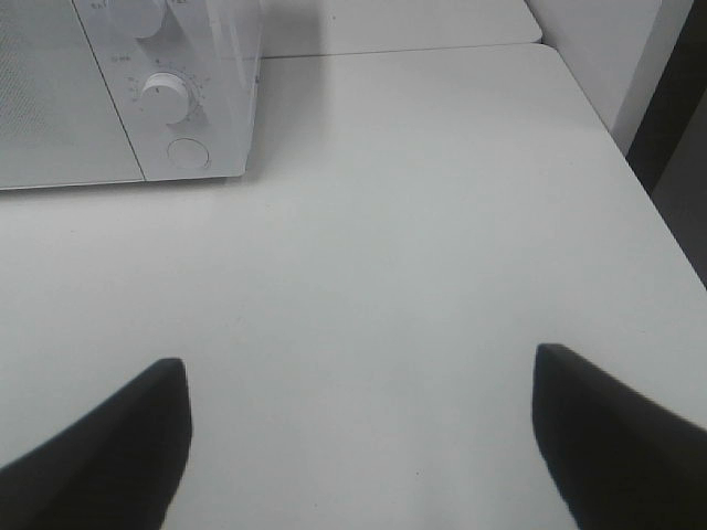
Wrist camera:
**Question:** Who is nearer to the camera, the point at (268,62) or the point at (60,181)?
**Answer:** point at (60,181)

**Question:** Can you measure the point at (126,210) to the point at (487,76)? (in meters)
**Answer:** 0.427

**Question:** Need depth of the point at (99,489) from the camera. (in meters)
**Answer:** 0.080

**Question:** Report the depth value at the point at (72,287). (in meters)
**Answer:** 0.453

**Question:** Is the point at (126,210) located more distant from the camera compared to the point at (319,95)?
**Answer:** no

